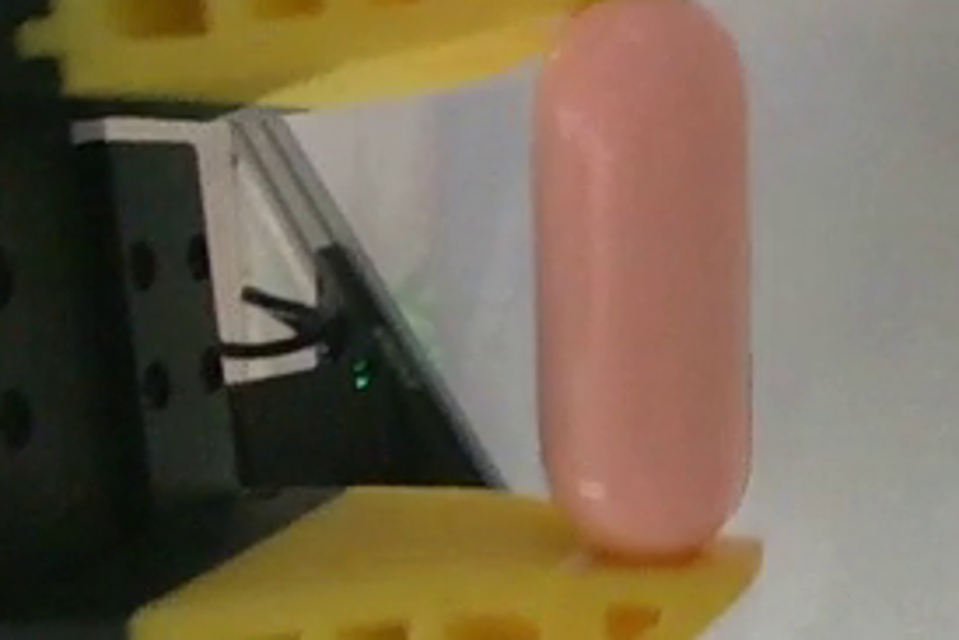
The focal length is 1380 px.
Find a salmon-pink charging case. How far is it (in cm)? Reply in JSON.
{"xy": [642, 96], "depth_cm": 12.7}
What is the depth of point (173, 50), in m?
0.14
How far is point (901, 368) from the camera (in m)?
0.23
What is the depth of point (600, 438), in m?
0.13
